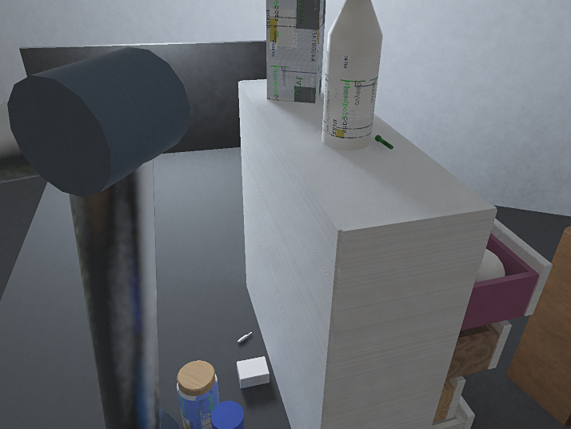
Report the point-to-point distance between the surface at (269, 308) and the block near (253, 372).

11.7 centimeters

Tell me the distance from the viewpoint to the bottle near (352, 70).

49.6 centimeters

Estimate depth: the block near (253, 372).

79.8 centimeters

